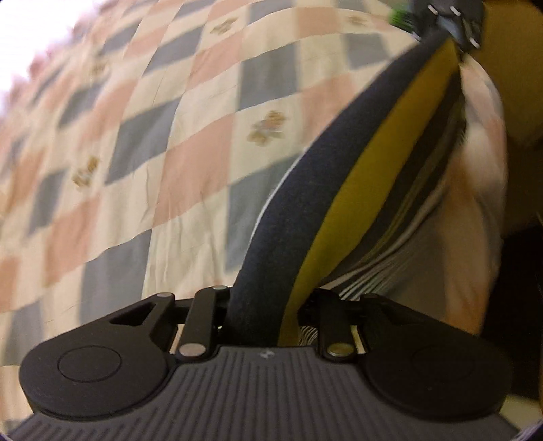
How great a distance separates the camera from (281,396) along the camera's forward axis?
4.5cm

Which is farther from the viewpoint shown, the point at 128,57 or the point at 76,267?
the point at 128,57

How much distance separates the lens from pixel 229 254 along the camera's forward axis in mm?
341

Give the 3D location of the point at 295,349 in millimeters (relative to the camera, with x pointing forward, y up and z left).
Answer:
(62, -36, -8)

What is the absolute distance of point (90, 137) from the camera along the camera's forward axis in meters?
0.418

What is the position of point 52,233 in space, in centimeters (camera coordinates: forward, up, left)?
(35.2, -3.3, 40.9)

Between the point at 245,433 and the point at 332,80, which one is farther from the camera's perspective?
the point at 332,80

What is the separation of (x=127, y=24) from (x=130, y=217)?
2.350 feet

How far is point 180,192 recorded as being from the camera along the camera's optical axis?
0.375m

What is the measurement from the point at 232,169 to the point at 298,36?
1.198ft

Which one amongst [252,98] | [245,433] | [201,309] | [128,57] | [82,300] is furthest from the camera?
[128,57]

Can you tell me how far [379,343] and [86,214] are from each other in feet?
1.548

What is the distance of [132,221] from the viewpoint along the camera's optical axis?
36.3cm

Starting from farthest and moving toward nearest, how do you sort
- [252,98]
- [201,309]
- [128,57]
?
[128,57] → [252,98] → [201,309]

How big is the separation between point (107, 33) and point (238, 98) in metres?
0.654

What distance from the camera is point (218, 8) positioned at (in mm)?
544

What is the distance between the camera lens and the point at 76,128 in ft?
1.401

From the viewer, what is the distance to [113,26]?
1.842 feet

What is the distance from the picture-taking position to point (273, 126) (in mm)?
404

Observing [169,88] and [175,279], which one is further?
[169,88]

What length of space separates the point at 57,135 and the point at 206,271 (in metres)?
0.499

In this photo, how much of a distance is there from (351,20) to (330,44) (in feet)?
0.575

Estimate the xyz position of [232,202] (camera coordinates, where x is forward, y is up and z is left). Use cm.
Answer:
(36.0, 2.0, 4.9)
